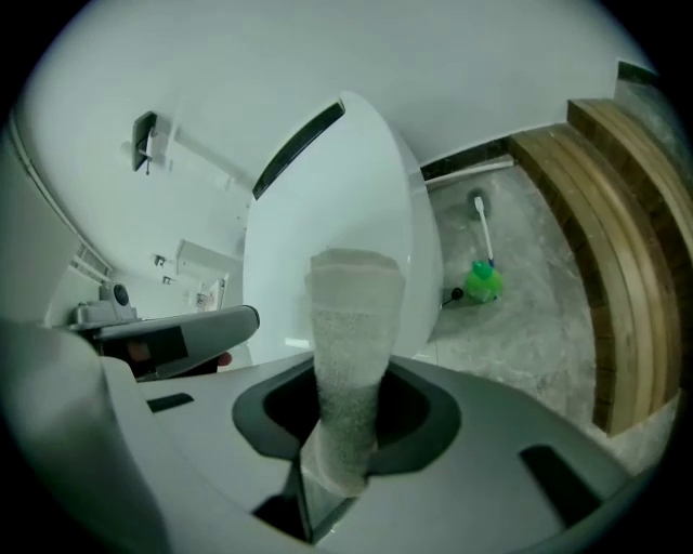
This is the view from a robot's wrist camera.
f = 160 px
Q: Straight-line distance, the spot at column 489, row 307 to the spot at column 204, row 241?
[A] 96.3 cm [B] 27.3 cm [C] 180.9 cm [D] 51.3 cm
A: [C]
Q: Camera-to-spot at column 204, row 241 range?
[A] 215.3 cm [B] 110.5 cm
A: [B]
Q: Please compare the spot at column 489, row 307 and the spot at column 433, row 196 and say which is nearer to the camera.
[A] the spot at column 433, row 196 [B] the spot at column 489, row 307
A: [B]
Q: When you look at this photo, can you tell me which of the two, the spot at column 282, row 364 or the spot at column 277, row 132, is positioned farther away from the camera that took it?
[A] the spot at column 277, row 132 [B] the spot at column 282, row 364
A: [A]
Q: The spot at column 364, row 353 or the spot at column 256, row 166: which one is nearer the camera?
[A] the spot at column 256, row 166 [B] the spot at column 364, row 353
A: [B]
